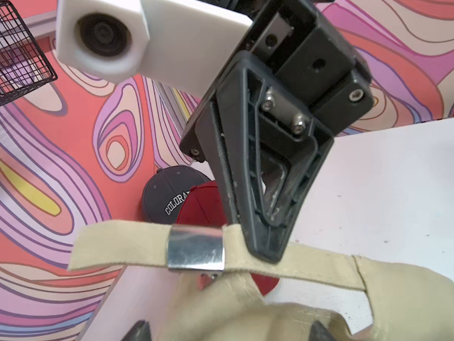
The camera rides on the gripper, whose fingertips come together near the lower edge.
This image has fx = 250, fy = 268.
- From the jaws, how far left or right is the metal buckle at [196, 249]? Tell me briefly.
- Probably 11mm to the left.
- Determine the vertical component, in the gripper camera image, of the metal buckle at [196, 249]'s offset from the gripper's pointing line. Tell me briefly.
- Just 28mm up.
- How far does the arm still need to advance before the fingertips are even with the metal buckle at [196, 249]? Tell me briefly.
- Looks like 13mm.
